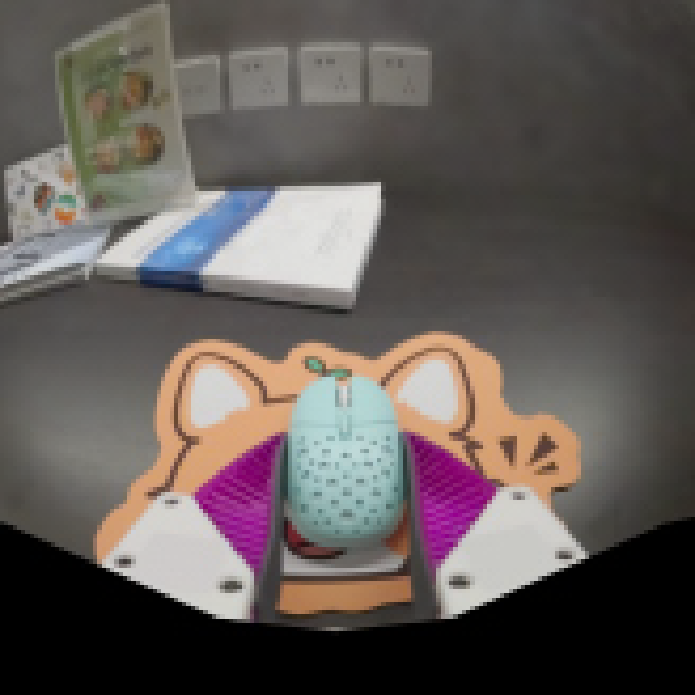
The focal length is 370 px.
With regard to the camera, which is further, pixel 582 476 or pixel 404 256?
pixel 404 256

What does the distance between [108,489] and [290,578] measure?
0.398 feet

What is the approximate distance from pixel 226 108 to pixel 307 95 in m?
0.12

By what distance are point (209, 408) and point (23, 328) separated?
27.9cm

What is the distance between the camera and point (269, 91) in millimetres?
428

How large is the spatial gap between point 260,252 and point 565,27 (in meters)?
0.61

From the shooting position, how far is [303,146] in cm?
48.9

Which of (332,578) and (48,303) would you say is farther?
(48,303)

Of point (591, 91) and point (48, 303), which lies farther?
point (591, 91)

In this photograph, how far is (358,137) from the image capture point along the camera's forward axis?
484mm

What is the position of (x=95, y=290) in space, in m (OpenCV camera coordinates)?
(-0.283, -0.055, 0.343)

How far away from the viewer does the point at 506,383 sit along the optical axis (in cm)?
24.9

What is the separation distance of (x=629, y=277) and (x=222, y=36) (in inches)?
25.47

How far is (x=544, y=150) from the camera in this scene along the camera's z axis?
49.2cm

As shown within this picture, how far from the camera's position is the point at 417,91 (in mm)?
436

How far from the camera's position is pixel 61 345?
0.893ft

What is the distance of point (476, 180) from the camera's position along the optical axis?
0.53m

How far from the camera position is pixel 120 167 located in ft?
1.36

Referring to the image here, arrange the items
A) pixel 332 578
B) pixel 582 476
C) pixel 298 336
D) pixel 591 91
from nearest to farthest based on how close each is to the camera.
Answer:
1. pixel 332 578
2. pixel 582 476
3. pixel 298 336
4. pixel 591 91

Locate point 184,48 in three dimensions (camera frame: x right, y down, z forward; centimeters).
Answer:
(-24.1, -42.8, 36.8)

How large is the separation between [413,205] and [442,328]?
11.09 inches

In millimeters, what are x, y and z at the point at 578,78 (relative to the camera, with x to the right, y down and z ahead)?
(399, -427, 397)

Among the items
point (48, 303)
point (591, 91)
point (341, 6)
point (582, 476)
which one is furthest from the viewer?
point (591, 91)
